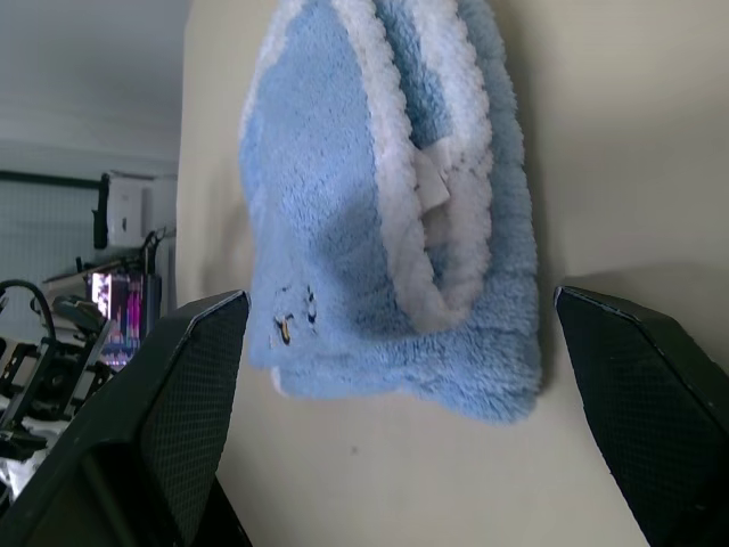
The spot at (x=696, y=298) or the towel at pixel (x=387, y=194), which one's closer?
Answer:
spot at (x=696, y=298)
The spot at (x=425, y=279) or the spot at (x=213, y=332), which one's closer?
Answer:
spot at (x=213, y=332)
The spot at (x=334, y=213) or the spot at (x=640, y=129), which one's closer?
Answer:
spot at (x=640, y=129)
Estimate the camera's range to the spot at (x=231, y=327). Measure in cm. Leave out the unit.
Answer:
8.9
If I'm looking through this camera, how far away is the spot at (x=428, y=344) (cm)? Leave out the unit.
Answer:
10.9
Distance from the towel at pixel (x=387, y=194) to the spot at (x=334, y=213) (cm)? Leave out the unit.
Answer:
2.3
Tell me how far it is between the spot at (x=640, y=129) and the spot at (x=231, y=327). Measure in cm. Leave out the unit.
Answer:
8.6
